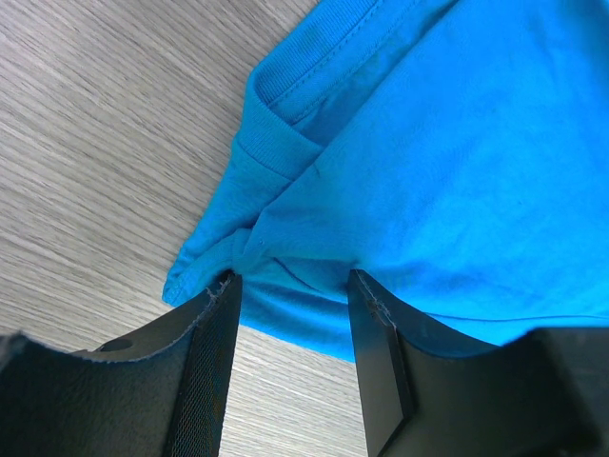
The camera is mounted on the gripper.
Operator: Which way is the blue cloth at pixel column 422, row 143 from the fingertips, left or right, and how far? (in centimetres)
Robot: right: 4.6
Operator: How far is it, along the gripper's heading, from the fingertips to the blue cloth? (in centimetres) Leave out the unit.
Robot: 3.0
